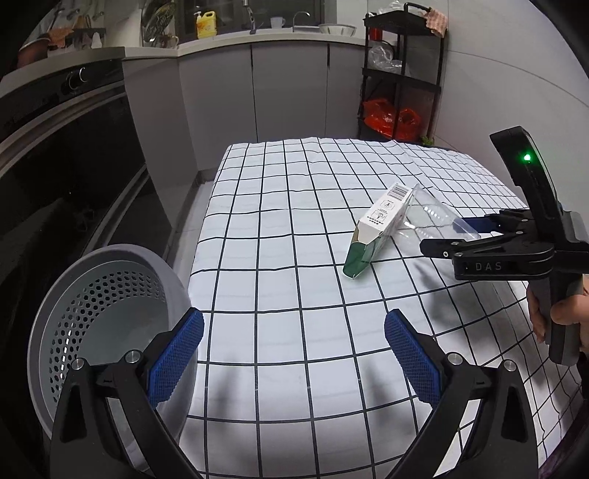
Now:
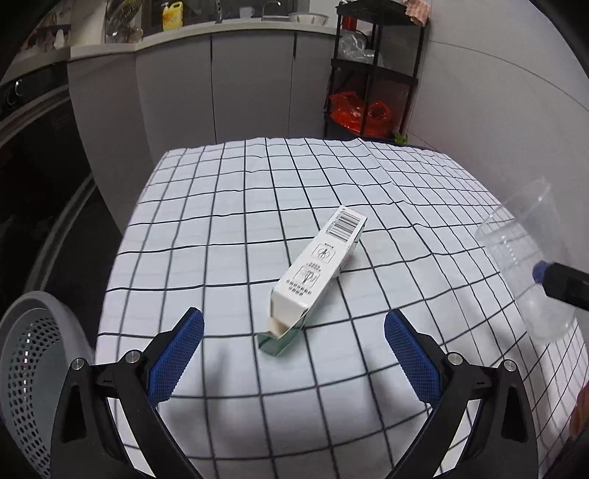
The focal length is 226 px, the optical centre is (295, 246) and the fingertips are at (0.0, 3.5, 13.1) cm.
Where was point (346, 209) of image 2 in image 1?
[395, 183]
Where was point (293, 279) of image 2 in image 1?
[371, 216]
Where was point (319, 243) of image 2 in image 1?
[384, 199]
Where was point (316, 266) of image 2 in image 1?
[384, 211]
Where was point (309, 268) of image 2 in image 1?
[380, 211]
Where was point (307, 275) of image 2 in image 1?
[379, 215]
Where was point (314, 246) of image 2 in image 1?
[381, 201]
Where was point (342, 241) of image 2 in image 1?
[398, 200]
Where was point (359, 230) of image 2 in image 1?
[405, 195]
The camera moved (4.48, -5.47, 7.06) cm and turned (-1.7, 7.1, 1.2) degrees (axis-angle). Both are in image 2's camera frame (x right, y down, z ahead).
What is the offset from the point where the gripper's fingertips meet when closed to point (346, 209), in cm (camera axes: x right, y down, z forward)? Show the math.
Same point in image 1: (395, 183)
Lens distortion: too large to triangulate
Estimated depth ~ 18.5 cm
Right of the camera ~ 4.4 cm
Down from the camera ~ -3.1 cm
From the fingertips = (right, down, depth) - fingertips = (4.4, -3.1, 18.5) - (0.0, 3.5, 13.1) = (4.4, -6.6, 5.4) cm
Between the fingers? no
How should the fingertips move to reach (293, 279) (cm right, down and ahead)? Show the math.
Same point in image 1: (371, 216)
Lens distortion: small
Corrected for the turn = (371, 216) rotated by (1.7, -7.1, -1.2) degrees = (341, 209)
Disparity in y = 209 - 279 = -70 px
Pixels from centre = 209 - 246 = -37 px
Depth = (focal length * move down - pixels from centre * move ahead) / disparity = (226 * (-5.47) - (-37) * 7.06) / (-70) = (-1236.22 - (-261.22)) / (-70) = -975 / (-70) = 13.9 cm
Right of the camera = (x - centre x) * depth / focal length = (293 - 295) * 13.9 / 226 = -0.1 cm
Down from the camera = (y - centre y) * depth / focal length = (279 - 246) * 13.9 / 226 = 2.0 cm
From the fingertips = (right, down, depth) - fingertips = (-0.1, 2.0, 13.9) - (0.0, 3.5, 13.1) = (-0.1, -1.5, 0.8) cm
Between the fingers? maybe
